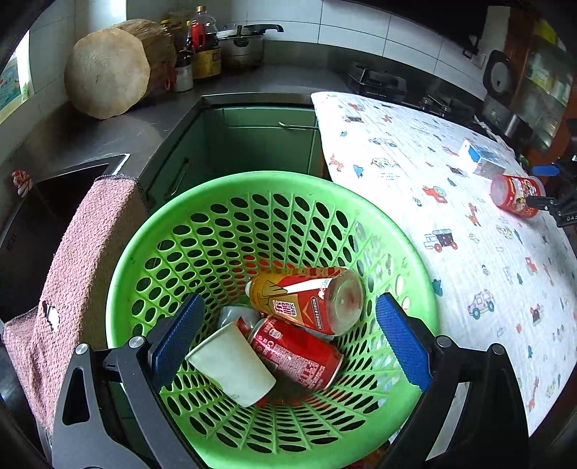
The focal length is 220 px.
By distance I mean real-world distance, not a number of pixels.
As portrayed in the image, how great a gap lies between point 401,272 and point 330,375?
0.139 metres

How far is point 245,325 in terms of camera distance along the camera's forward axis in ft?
0.962

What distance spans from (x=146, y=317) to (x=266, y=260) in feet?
0.616

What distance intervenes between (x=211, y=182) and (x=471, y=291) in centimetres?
29.6

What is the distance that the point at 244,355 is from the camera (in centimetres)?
20.3

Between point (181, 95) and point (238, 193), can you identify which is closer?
point (238, 193)

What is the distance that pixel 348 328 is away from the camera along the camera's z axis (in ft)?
0.684

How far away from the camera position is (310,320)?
8.37 inches

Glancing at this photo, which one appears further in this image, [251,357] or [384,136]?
[384,136]

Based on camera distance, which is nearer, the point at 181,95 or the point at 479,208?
the point at 479,208

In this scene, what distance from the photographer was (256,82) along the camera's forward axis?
553 millimetres

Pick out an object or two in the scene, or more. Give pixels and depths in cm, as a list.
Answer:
- green basket [151, 231]: 17.5 cm

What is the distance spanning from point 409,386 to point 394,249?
4.79 inches

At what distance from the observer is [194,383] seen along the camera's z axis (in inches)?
7.00

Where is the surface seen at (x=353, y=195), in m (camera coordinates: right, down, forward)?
(0.063, -0.038, 0.216)

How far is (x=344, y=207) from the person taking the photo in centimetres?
22.1

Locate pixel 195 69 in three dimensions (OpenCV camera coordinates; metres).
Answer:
(-0.303, -0.523, 0.518)

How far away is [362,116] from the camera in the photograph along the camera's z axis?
1.292 feet
